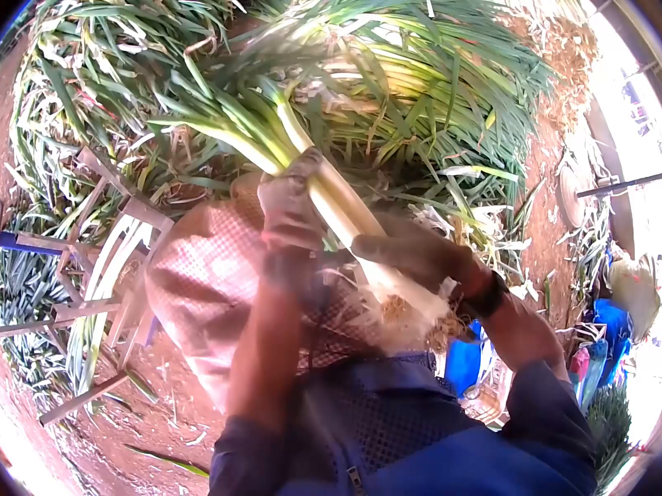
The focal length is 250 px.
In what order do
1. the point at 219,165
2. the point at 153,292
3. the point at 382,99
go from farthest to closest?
the point at 219,165 > the point at 382,99 > the point at 153,292

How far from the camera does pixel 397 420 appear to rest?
0.189 m

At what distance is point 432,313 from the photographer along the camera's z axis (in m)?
0.219

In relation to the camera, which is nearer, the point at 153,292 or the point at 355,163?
the point at 153,292

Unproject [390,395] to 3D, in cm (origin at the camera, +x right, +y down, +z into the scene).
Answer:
(5.9, 14.5, 21.4)

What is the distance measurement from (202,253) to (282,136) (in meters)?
0.218

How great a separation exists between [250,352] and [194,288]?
0.565 ft

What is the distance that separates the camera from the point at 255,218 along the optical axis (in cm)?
34.8

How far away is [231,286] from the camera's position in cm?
36.0

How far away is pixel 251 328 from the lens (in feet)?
0.876

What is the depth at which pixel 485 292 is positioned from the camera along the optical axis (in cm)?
25.1

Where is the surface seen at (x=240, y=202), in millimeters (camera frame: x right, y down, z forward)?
(-132, -67, 351)

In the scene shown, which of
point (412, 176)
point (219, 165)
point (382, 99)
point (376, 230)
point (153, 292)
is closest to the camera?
point (376, 230)

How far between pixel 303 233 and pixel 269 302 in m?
0.086

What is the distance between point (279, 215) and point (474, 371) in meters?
0.850

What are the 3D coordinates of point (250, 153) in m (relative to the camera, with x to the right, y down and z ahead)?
(-0.114, -0.136, 0.332)

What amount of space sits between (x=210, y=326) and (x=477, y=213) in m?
0.963

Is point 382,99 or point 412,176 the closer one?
point 382,99

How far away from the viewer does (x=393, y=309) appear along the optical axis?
239mm

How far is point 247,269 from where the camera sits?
34.0 cm

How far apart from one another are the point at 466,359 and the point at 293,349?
2.214 feet

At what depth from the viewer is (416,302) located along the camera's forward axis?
227 millimetres

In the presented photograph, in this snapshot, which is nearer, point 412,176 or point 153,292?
point 153,292
